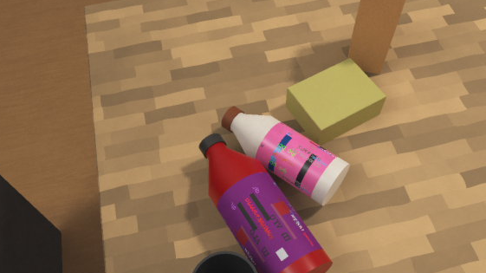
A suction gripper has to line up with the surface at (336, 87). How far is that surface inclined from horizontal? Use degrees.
0 deg
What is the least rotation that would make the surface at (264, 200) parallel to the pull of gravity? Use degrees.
80 deg
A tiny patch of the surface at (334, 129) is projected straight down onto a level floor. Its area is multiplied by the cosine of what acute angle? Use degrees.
90 deg
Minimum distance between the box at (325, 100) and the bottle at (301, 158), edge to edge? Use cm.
1.7 cm
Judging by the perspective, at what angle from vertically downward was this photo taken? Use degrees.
33 deg
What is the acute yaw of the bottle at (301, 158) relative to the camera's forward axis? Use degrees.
49 deg
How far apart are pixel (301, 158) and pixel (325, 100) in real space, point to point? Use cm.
9.8 cm
